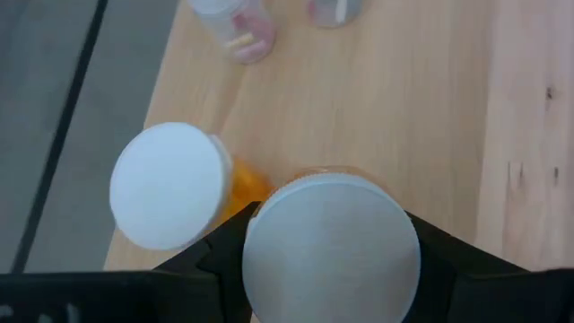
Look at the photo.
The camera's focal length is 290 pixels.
i need the depth for the orange capped bottle at <332, 247>
No need to be exact.
0.07 metres
Compute the norm of the vector from the orange capped bottle at <332, 247> to point <198, 213>. No need to be exact.
0.05 metres
Estimate depth: point <373, 106>. No need to be exact.
0.16 metres
Distance from camera: which is greater, point <414, 82> or point <58, 29>?
Point <58, 29>
Report the depth value at point <305, 54>. No need to be exact.
0.17 metres
Who's closer to the camera, point <344, 50> or point <198, 213>?
Point <198, 213>
Measure point <373, 106> to point <305, 54>, straight line. No need to be exact.
0.05 metres
